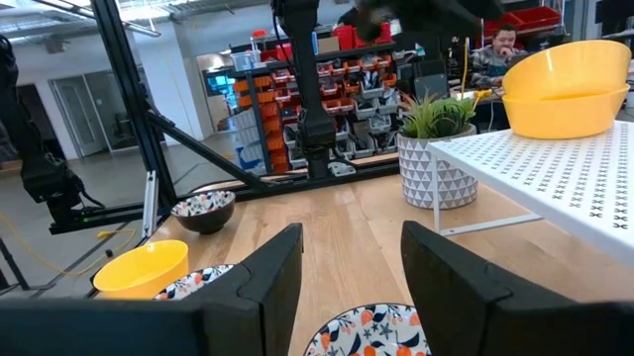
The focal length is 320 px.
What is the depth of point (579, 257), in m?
0.368
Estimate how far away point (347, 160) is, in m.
0.816
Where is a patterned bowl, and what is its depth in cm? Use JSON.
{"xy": [374, 330], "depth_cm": 26.7}
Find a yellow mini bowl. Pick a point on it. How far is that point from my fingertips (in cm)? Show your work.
Where the fingertips would meet: at (350, 235), depth ~ 10.9 cm
Yellow mini bowl: at (576, 118), depth ~ 33.8 cm
Ahead = object depth - fingertip depth = 33.8 - 10.9 = 22.9 cm
Right of the fingertips ~ 26.2 cm
Down from the fingertips ~ -8.5 cm
Distance = sqrt(ahead**2 + right**2 + down**2) = sqrt(22.9**2 + 26.2**2 + (-8.5)**2) = 35.8 cm
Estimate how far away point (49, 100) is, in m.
4.429
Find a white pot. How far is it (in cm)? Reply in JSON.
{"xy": [457, 183], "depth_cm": 52.1}
